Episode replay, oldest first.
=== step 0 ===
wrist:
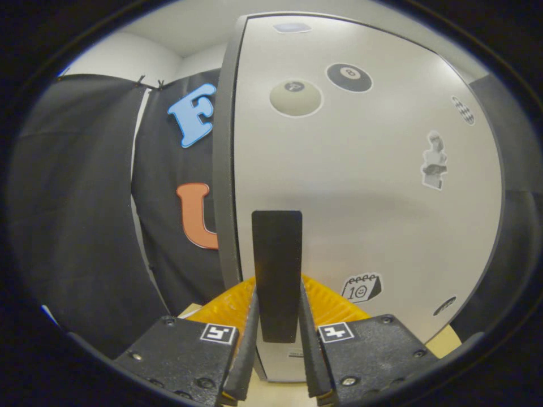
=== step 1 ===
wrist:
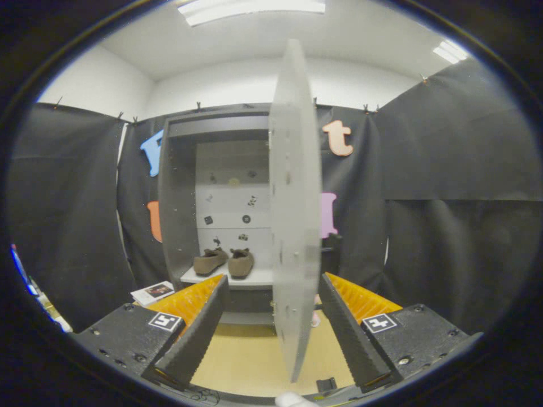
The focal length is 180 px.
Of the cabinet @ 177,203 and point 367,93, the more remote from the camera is point 367,93.
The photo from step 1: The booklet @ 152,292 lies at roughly 67.9 centimetres from the camera.
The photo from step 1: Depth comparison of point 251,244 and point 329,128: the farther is point 329,128.
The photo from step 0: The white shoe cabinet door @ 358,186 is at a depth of 15.3 centimetres.
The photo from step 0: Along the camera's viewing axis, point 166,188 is 84.2 centimetres out.
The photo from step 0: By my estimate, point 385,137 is 14.5 centimetres from the camera.
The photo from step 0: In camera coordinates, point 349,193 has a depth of 15.5 centimetres.
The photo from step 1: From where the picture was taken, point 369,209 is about 101.2 centimetres away.
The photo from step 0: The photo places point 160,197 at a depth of 84.2 centimetres.
